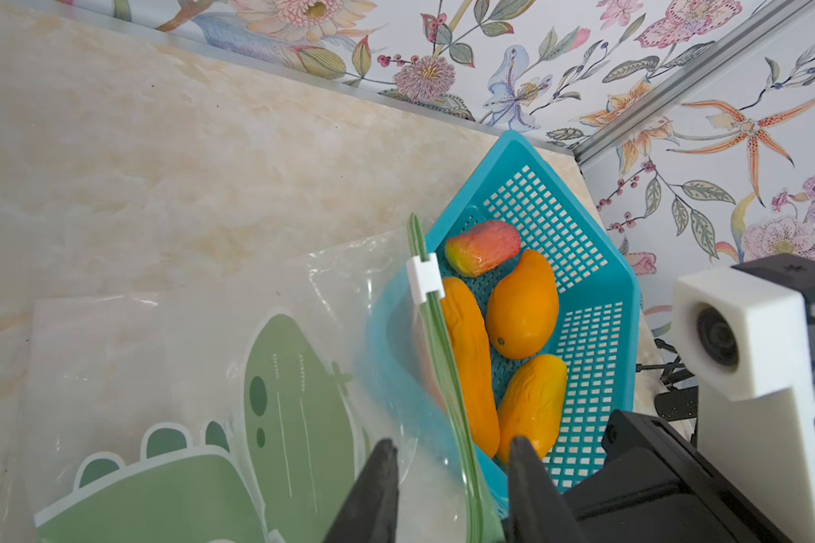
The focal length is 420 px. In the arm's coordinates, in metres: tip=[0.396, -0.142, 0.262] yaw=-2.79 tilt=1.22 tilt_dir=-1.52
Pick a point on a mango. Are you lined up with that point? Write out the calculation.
Mango: at (487, 243)
Where the gripper would land, going straight down: (199, 525)
Error right in the image ≈ 0.207 m
Error up in the image ≈ 0.257 m
Image right, in the arm's axes = (cos(yaw), sin(yaw)) = (cos(-2.79), sin(-2.79)) = (-0.939, -0.344)
Image up, in the arm's axes = (-sin(yaw), cos(yaw)) = (0.344, -0.939)
Move = error right * image right + error up * image up = 0.207 * (-0.939, -0.344) + 0.257 * (0.344, -0.939) = (-0.106, -0.313) m
New position = tip + move = (0.396, -0.142) + (-0.106, -0.313) = (0.290, -0.455) m
Length of the move = sqrt((-0.106)^2 + (-0.313)^2) = 0.330 m
Lined up (within 0.02 m)? 0.330 >= 0.02, so no
